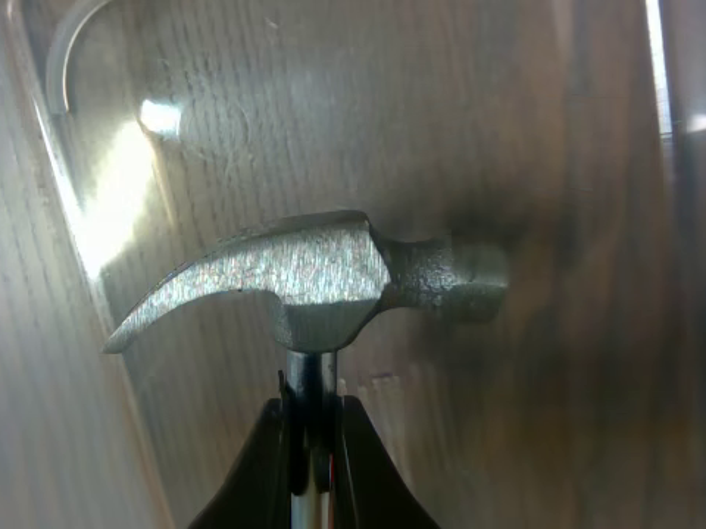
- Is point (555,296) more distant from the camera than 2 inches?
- yes
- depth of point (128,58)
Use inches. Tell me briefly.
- About 5.0 inches from the camera.
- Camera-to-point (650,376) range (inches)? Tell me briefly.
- Estimated at 5.3 inches.
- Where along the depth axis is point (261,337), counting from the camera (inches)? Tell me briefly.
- That's 5.6 inches.
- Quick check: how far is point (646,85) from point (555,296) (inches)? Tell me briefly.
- About 2.1 inches.
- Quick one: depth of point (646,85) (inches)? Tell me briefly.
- Roughly 4.7 inches from the viewpoint.
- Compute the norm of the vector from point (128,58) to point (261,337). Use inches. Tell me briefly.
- About 3.5 inches, straight-line.
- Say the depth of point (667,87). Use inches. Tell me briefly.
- That's 4.7 inches.
